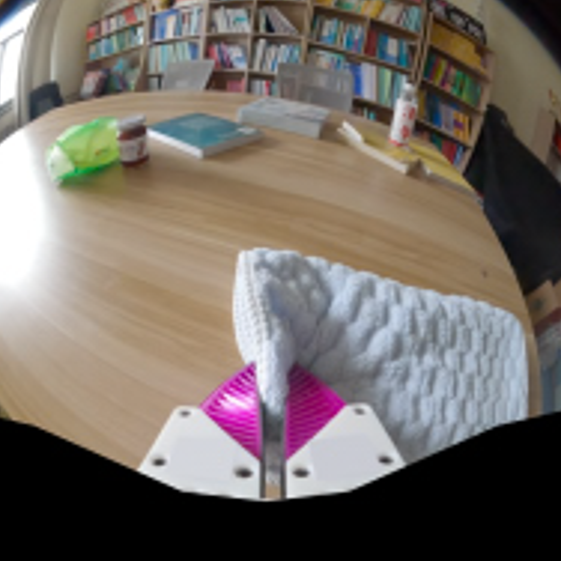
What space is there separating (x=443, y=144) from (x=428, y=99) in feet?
1.248

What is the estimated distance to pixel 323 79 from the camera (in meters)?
1.140

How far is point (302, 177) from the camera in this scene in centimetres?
41.7

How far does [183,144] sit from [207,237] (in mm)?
268

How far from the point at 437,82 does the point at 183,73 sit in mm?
1991

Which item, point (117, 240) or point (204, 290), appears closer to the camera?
point (204, 290)

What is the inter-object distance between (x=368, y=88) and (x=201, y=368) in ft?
6.598

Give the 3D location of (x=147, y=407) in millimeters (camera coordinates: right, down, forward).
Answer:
(-98, 98, 161)

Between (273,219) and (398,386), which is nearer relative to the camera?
(398,386)

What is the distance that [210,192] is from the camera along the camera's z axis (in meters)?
0.351

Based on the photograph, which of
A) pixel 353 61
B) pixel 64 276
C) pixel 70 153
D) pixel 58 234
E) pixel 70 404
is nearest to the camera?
pixel 70 404

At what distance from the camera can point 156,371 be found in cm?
18.1

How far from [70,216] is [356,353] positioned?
40.4 centimetres

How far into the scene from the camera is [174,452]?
0.070 m

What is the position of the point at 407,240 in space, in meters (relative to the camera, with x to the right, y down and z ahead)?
(0.185, -0.056, 0.345)

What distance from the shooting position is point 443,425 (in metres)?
0.148

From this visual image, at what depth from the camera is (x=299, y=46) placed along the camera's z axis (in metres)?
1.303

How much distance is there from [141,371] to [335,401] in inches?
6.04

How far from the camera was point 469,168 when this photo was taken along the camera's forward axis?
149.9 cm

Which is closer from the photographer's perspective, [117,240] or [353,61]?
[117,240]

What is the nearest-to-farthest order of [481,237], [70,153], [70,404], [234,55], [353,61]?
[70,404], [70,153], [481,237], [353,61], [234,55]

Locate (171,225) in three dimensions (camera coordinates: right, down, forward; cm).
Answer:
(-13.2, -6.6, 29.4)

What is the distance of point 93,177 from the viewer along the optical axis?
1.157 feet
